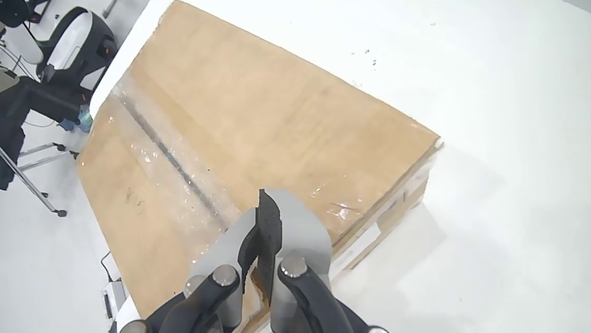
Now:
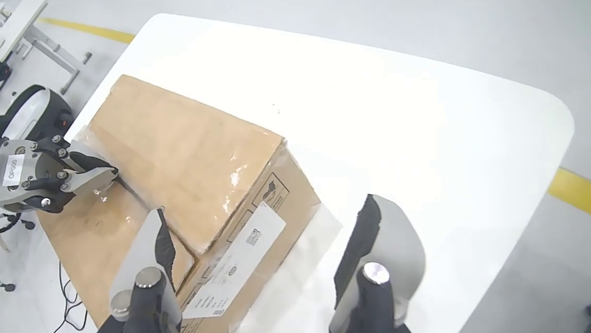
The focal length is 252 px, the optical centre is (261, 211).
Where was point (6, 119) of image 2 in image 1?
[50, 44]
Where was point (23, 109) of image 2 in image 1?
[66, 34]
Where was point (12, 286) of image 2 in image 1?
[64, 212]
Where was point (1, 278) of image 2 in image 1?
[53, 204]
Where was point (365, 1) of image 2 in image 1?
out of view
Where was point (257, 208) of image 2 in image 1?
[365, 230]
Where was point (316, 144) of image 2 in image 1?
[422, 116]
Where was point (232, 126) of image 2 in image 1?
[343, 98]
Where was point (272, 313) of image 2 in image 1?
hidden
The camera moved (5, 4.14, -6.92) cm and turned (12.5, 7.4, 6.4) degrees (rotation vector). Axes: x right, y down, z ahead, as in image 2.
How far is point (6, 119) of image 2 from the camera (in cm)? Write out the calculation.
In image 1: (50, 44)
Lens distortion: too large to triangulate
Estimated depth ≈ 176.7 cm
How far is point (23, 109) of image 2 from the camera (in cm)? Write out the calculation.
In image 1: (66, 34)
Lens distortion: too large to triangulate
Estimated depth ≈ 179.4 cm
